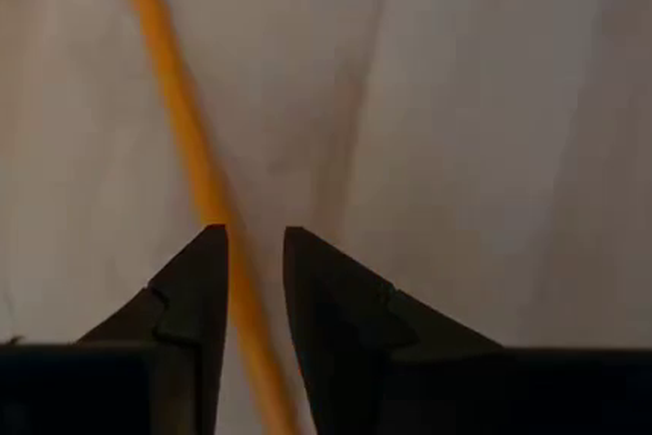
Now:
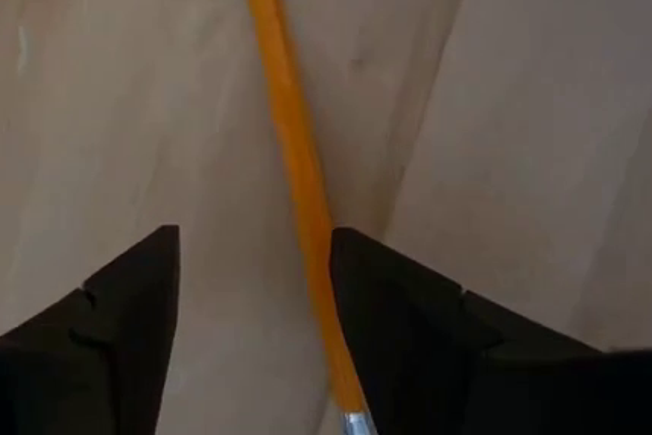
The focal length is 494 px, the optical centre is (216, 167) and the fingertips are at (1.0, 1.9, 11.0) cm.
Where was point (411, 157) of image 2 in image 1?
[340, 227]
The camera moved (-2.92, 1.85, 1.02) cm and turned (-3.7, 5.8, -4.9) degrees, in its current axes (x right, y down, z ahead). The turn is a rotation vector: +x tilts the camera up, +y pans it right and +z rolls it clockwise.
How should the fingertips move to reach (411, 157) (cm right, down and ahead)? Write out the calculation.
In image 1: (340, 227)
Lens distortion: small
Corrected for the turn = (340, 227) rotated by (3.7, -5.8, 4.9) degrees = (283, 202)
Disparity in x = 283 - 411 = -128 px
Pixels from centre = 283 - 216 = 67 px
Depth = (focal length * move right - pixels from centre * move ahead) / disparity = (494 * (-2.92) - 67 * 1.02) / (-128) = (-1442.48 - 68.34) / (-128) = -1510.82 / (-128) = 11.8 cm
Right of the camera = (x - centre x) * depth / focal length = (411 - 216) * 11.8 / 494 = 4.7 cm
Down from the camera = (y - centre y) * depth / focal length = (157 - 167) * 11.8 / 494 = -0.2 cm
From the fingertips = (right, down, depth) - fingertips = (4.7, -0.2, 11.8) - (1.0, 1.9, 11.0) = (3.7, -2.1, 0.8) cm
Between the fingers? no
